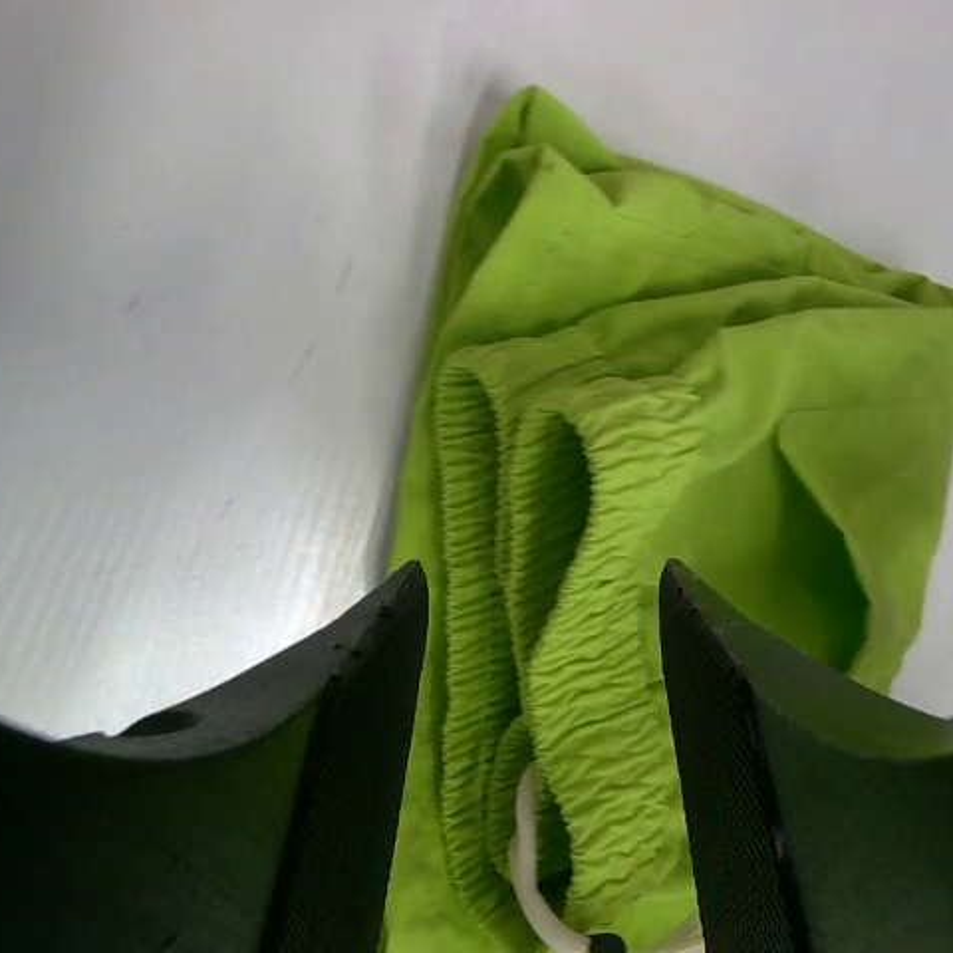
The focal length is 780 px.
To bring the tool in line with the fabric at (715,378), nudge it right.
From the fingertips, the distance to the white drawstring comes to 4.5 in.
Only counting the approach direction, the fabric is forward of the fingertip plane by 3.7 in.
